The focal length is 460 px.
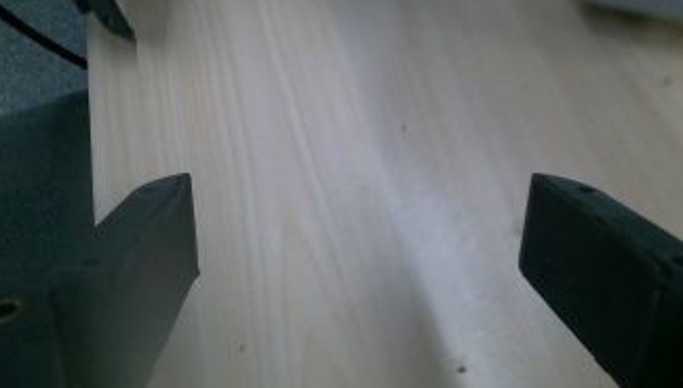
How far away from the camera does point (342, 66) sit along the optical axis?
0.194 metres

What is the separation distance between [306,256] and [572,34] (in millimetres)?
147

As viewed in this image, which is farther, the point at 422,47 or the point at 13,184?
the point at 13,184

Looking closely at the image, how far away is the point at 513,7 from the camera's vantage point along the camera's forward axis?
204 mm

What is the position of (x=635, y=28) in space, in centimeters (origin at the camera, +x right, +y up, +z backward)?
(12.5, 7.1, -19.7)

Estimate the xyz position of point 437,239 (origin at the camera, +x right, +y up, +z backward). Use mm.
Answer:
(34, -16, -166)

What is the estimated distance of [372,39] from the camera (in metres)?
0.200

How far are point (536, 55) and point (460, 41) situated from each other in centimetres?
3.2

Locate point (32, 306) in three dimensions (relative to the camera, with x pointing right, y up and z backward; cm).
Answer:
(-4.2, -1.6, -6.1)

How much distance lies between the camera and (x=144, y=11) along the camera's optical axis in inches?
8.23

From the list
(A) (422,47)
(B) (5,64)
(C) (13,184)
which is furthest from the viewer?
(B) (5,64)

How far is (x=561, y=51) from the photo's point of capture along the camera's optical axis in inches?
7.65

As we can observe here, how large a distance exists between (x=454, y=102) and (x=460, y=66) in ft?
0.060

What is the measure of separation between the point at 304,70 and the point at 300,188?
0.055m

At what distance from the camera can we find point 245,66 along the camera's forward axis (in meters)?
0.196

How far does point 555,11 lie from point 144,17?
0.187 metres

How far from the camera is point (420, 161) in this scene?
0.177 m

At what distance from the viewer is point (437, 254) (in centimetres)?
16.4

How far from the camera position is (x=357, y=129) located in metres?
0.183

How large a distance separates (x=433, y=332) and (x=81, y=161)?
219 mm

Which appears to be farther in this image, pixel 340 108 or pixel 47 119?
pixel 47 119

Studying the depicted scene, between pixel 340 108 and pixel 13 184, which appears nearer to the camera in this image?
pixel 340 108

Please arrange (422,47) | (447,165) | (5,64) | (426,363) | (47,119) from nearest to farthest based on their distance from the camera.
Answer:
1. (426,363)
2. (447,165)
3. (422,47)
4. (47,119)
5. (5,64)
